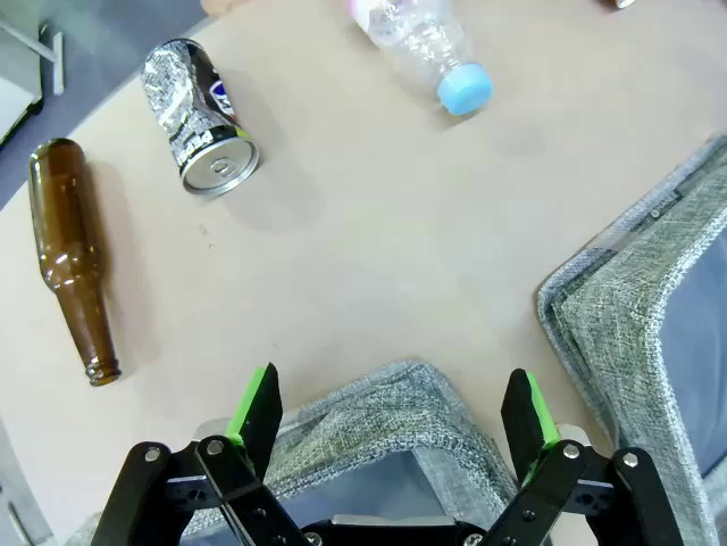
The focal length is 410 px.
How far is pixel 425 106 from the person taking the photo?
0.241 m

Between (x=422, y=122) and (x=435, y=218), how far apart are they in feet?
0.209

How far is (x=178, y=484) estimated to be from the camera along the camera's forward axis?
89mm

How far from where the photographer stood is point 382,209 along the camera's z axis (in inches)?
9.08

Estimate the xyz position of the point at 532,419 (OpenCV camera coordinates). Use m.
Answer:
(0.053, 0.041, 0.111)

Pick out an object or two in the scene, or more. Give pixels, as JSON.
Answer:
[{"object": "dark can", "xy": [201, 120]}]

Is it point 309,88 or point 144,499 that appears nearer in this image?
point 144,499

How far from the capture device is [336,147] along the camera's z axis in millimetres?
237

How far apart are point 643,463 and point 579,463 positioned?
0.020 m

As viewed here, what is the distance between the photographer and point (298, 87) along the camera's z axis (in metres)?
0.243

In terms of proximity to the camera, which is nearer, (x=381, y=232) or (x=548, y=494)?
(x=548, y=494)

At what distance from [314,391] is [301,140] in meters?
0.146

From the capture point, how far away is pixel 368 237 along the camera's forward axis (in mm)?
228

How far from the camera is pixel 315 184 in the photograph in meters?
0.233

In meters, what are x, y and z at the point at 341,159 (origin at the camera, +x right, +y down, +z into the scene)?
(-0.008, -0.072, 0.235)

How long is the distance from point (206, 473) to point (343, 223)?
0.164 m

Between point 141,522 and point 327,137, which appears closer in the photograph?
point 141,522

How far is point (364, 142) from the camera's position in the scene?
0.238 metres
